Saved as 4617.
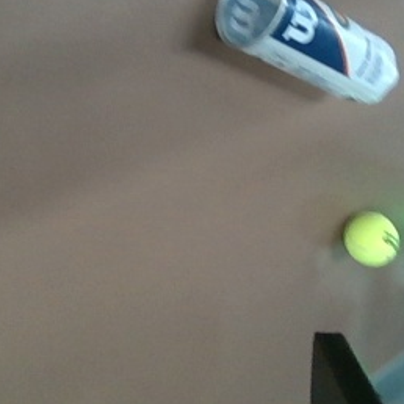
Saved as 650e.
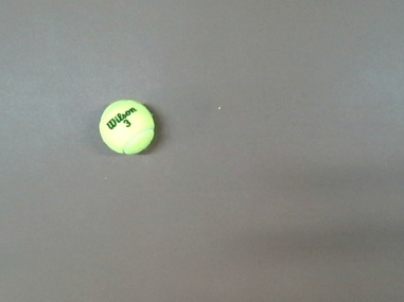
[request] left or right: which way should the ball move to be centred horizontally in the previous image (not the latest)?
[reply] left
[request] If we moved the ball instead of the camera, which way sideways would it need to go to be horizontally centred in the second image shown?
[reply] right
